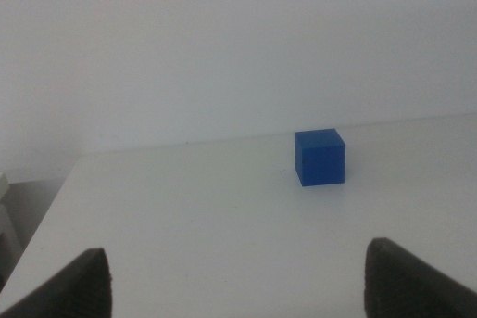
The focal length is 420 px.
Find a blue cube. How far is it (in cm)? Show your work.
Location: (319, 144)
Edges: (318, 129), (322, 184)
Size in the image = √((322 - 318)² + (184 - 129)²) = 55 px
True size ≈ 6.9 cm
Depth = focal length · true size / size in the image = 420 · 6.9 / 55 = 52.7 cm
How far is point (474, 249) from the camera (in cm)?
36.9
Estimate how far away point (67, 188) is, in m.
0.551
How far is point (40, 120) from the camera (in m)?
0.612
